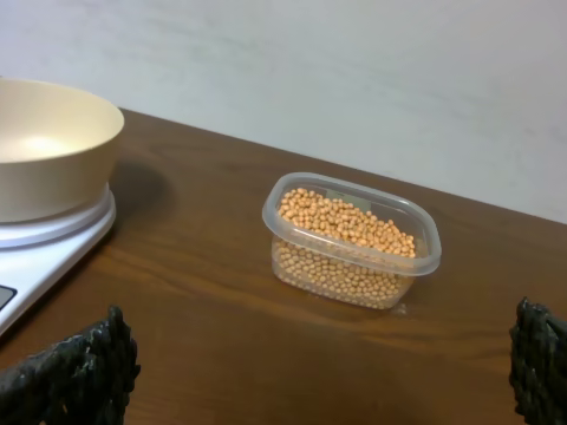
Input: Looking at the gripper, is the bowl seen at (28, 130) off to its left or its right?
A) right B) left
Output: B
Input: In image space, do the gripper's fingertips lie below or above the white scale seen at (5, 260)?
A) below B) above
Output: A
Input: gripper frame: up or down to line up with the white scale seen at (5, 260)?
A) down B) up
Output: A
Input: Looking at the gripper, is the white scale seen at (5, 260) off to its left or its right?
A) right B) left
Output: B
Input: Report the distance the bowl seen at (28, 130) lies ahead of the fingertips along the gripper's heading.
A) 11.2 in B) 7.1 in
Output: A
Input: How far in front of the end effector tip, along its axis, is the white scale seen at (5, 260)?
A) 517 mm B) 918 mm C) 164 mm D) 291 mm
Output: C
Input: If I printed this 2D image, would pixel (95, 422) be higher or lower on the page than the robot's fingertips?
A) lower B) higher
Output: A
